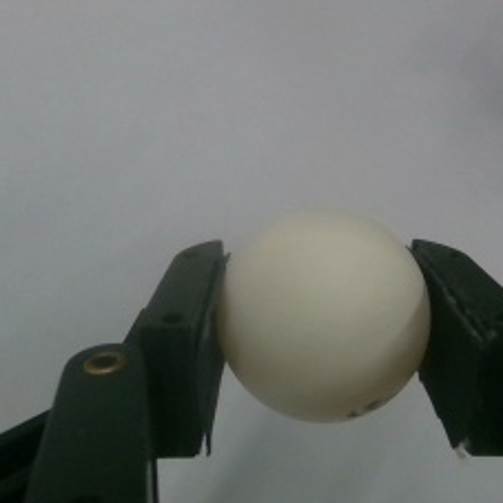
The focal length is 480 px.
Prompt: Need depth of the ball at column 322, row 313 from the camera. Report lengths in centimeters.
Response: 7.0 cm

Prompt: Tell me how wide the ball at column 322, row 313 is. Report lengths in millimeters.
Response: 34 mm

